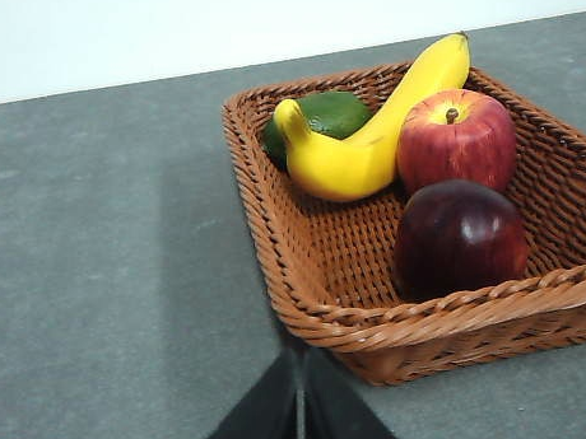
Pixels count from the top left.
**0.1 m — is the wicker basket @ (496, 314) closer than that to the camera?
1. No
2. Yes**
1

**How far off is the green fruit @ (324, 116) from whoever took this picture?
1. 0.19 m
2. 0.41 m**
2

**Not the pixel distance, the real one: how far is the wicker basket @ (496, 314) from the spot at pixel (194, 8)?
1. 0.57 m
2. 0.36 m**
1

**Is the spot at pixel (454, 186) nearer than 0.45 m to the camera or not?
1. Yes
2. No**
1

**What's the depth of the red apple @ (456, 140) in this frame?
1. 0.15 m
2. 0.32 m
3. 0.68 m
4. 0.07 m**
2

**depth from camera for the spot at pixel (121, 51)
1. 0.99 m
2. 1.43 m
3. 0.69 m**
3

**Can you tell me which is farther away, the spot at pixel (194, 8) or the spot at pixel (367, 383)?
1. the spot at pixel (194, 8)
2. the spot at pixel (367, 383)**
1

